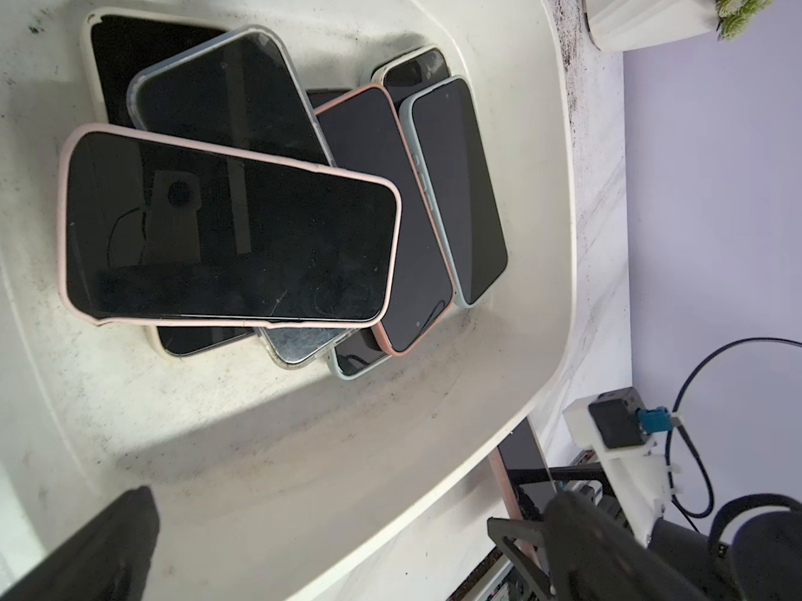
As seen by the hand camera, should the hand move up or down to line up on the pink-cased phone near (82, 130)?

up

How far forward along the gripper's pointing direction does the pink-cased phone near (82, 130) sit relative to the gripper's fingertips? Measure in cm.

10.6

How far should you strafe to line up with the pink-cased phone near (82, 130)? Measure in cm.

left by 10.9

